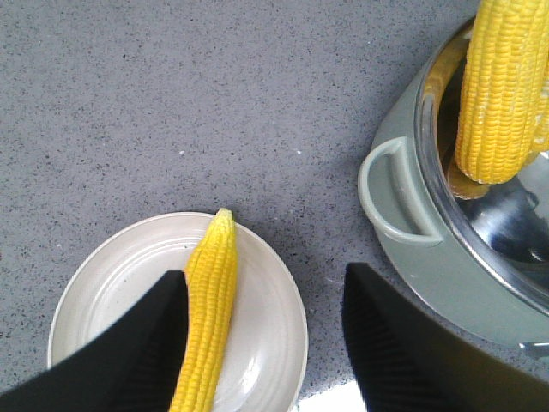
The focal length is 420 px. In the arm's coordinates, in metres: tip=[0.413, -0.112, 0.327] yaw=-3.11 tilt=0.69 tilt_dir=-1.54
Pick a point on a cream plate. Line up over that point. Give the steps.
Cream plate: pixel (266, 358)
Where the gripper would land: (258, 315)
Error right in the picture ≈ 0.007 m
Error up in the picture ≈ -0.033 m
Picture right, in the arm's axes = (cos(yaw), sin(yaw)) = (cos(-3.11), sin(-3.11)) = (-1.000, -0.032)
Picture up, in the arm's axes = (-sin(yaw), cos(yaw)) = (0.032, -1.000)
Move = error right * picture right + error up * picture up = 0.007 * (-1.000, -0.032) + (-0.033) * (0.032, -1.000) = (-0.008, 0.033) m
Goal = tip + move = (0.413, -0.112) + (-0.008, 0.033) = (0.405, -0.079) m
Distance to move = sqrt((-0.008)^2 + 0.033^2) = 0.034 m
Lined up before the move (within 0.02 m)? 0.034 >= 0.02, so no
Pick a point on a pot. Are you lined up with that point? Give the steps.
Pot: pixel (472, 255)
Where the gripper would land: (258, 315)
Error right in the picture ≈ 0.122 m
Error up in the picture ≈ 0.031 m
Picture right, in the arm's axes = (cos(yaw), sin(yaw)) = (cos(-3.11), sin(-3.11)) = (-1.000, -0.032)
Picture up, in the arm's axes = (-sin(yaw), cos(yaw)) = (0.032, -1.000)
Move = error right * picture right + error up * picture up = 0.122 * (-1.000, -0.032) + 0.031 * (0.032, -1.000) = (-0.121, -0.035) m
Goal = tip + move = (0.413, -0.112) + (-0.121, -0.035) = (0.292, -0.147) m
Distance to move = sqrt((-0.121)^2 + (-0.035)^2) = 0.126 m
Lined up (within 0.02 m)? 0.126 >= 0.02, so no
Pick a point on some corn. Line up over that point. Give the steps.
Corn: pixel (508, 51)
Where the gripper would land: (258, 315)
Error right in the picture ≈ 0.152 m
Error up in the picture ≈ 0.154 m
Picture right, in the arm's axes = (cos(yaw), sin(yaw)) = (cos(-3.11), sin(-3.11)) = (-1.000, -0.032)
Picture up, in the arm's axes = (-sin(yaw), cos(yaw)) = (0.032, -1.000)
Move = error right * picture right + error up * picture up = 0.152 * (-1.000, -0.032) + 0.154 * (0.032, -1.000) = (-0.147, -0.159) m
Goal = tip + move = (0.413, -0.112) + (-0.147, -0.159) = (0.266, -0.271) m
Distance to move = sqrt((-0.147)^2 + (-0.159)^2) = 0.217 m
Lined up before the move (within 0.02 m)? 0.217 >= 0.02, so no
